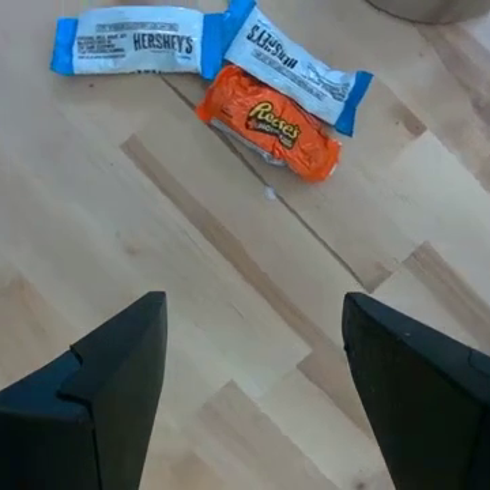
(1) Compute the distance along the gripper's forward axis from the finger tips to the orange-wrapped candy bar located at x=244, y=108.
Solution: About 14.1 cm
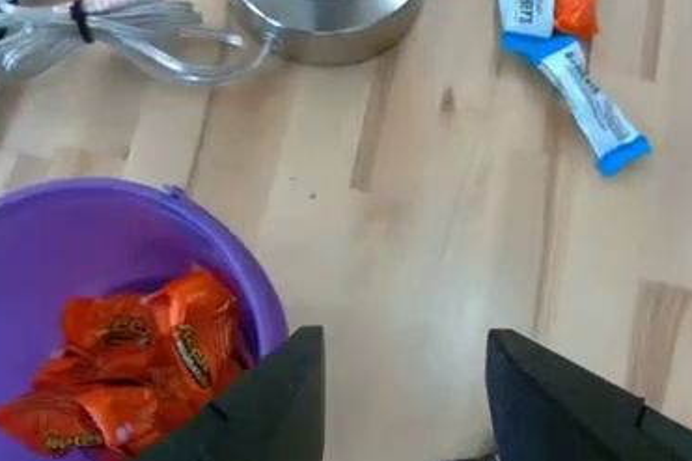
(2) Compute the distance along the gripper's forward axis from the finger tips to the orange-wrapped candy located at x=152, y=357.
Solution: About 16.5 cm
